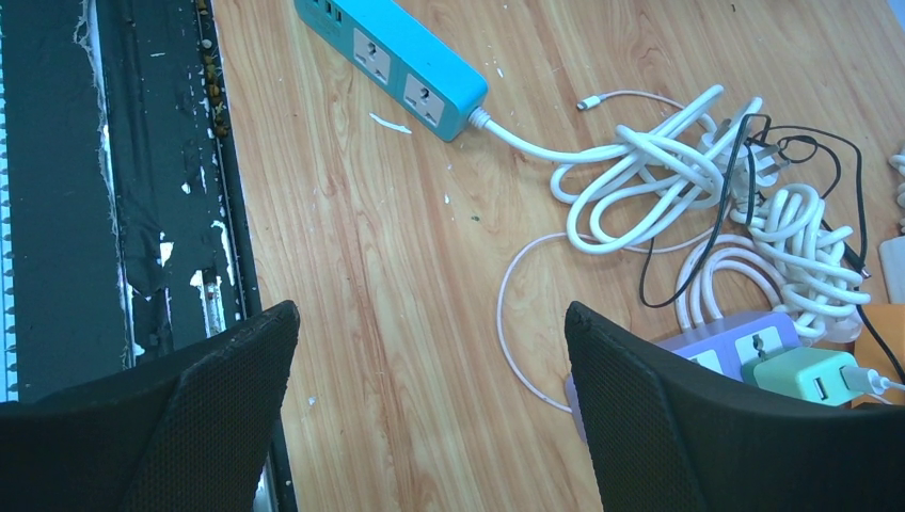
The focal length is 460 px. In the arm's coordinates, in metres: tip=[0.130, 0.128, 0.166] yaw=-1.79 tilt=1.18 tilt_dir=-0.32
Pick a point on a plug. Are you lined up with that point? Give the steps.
Plug: at (799, 373)
Spot straight below the gripper: (382, 354)
Offset right in the image: about 0.225 m
Offset up in the image: about -0.013 m
Image right, in the arm's axes = (cos(yaw), sin(yaw)) = (cos(-1.79), sin(-1.79)) = (-0.217, -0.976)
Image up, in the arm's axes = (-sin(yaw), cos(yaw)) = (0.976, -0.217)
Move = offset right * image right + offset up * image up = 0.225 * (-0.217, -0.976) + (-0.013) * (0.976, -0.217) = (-0.062, -0.217) m
Target = tip + move = (0.130, 0.128) + (-0.062, -0.217) = (0.068, -0.089) m
Distance to move = sqrt((-0.062)^2 + (-0.217)^2) = 0.226 m
Lined up (within 0.02 m)? 0.226 >= 0.02, so no
